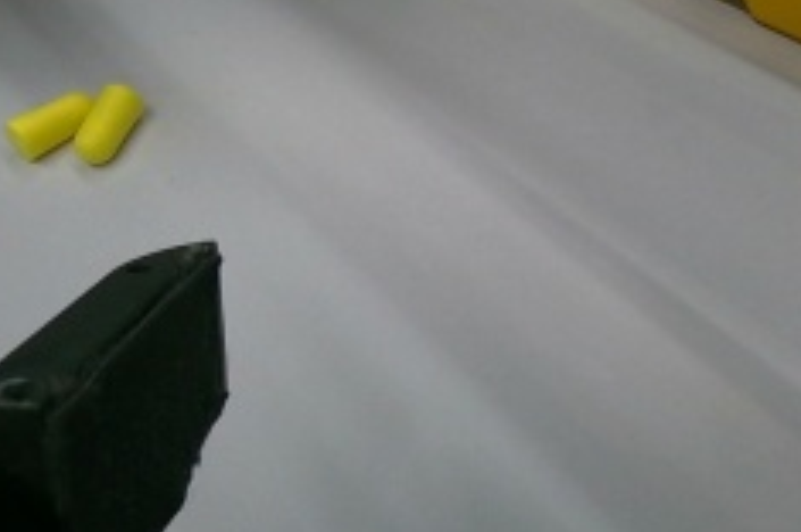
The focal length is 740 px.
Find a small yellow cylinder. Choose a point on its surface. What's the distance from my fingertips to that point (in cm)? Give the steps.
Where the fingertips would meet: at (514, 264), depth ≈ 11.2 cm
Small yellow cylinder: at (117, 110), depth ≈ 21.2 cm
Forward = object depth - fingertip depth = 21.2 - 11.2 = 10.0 cm
Right of the fingertips ≈ -10.6 cm
Down from the fingertips ≈ -3.8 cm
Total distance = √(forward² + right² + down²) = √(10.0² + (-10.6)² + (-3.8)²) = 15.1 cm
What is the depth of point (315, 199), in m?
0.20
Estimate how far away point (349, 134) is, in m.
0.22
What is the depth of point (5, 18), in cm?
26.7
